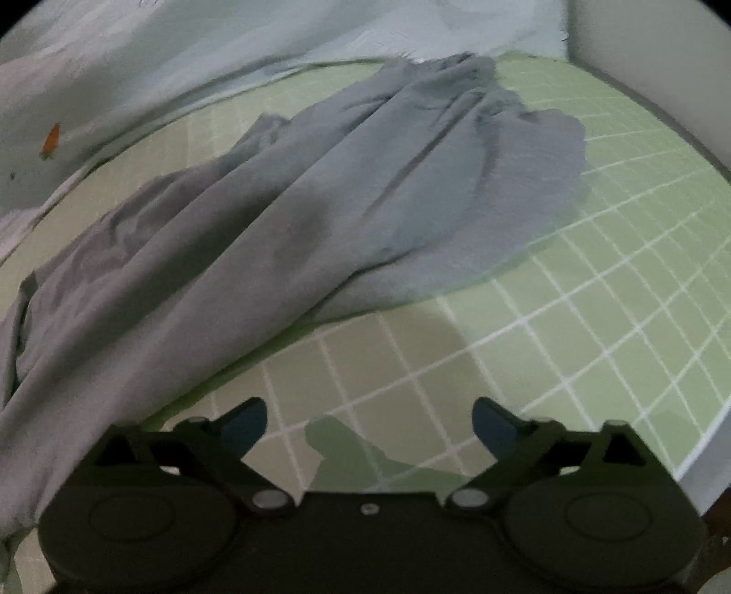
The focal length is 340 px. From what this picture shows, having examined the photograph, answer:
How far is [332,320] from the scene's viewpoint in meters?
0.210

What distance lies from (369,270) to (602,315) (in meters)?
0.163

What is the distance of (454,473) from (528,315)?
106 millimetres

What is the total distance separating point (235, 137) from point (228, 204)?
179 mm

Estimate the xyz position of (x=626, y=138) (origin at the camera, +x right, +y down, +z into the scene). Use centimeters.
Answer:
(32.6, -23.3, 30.4)

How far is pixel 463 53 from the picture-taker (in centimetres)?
39.6

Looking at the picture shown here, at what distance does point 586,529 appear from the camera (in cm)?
4.1

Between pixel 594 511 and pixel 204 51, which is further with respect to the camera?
pixel 204 51

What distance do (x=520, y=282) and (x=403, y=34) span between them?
18.08 inches

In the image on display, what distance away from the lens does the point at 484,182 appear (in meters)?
0.261

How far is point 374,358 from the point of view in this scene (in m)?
0.194

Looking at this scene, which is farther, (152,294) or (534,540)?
(152,294)

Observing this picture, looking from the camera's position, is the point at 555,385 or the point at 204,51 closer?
the point at 555,385

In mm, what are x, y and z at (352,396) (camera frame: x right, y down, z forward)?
(-12, 42, 184)

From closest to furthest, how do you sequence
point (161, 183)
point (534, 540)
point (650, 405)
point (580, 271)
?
point (534, 540), point (650, 405), point (580, 271), point (161, 183)

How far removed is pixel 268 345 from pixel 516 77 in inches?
19.78

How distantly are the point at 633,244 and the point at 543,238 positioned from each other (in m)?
0.090

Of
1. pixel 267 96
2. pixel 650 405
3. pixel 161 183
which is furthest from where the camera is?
pixel 267 96

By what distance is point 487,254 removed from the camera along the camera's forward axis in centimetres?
22.4

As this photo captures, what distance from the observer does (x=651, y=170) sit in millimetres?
269

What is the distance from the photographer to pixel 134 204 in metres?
0.278

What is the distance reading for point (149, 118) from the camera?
1.267 feet

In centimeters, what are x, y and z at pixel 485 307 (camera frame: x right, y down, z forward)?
(6.9, -0.7, 20.4)
